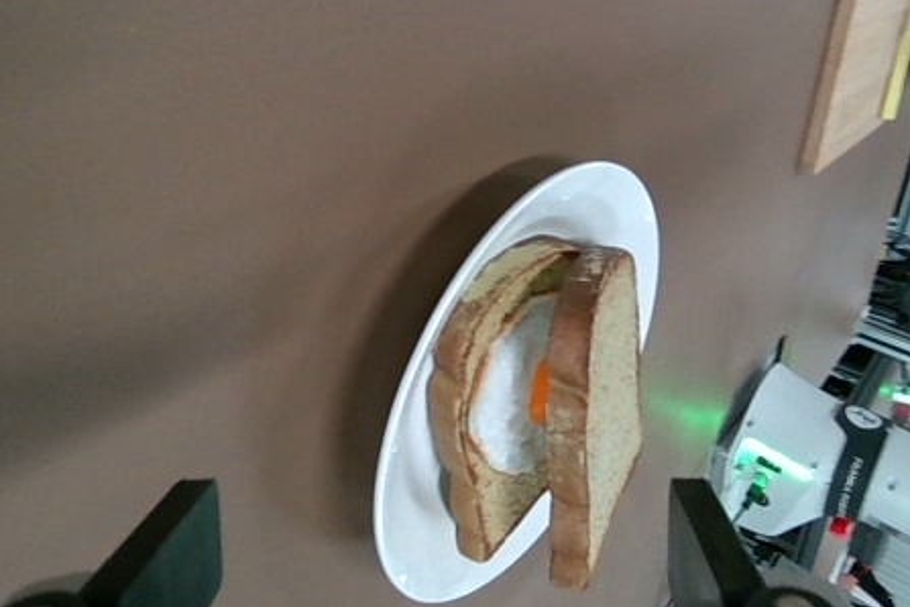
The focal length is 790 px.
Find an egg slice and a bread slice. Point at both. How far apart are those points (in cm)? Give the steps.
Egg slice: at (514, 445), depth ≈ 36.6 cm
Bread slice: at (595, 414), depth ≈ 35.0 cm
Gap in the image plane ≈ 4.0 cm
Depth gap = 36.6 − 35.0 = 1.6 cm
Straight-line distance = √(gap in the image plane² + depth gap²) = √(4.0² + 1.6²) = 4.3 cm
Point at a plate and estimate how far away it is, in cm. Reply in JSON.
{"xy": [595, 202], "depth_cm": 38.4}
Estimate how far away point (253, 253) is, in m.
0.254
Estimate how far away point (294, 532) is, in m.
0.315
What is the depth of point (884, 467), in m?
0.805
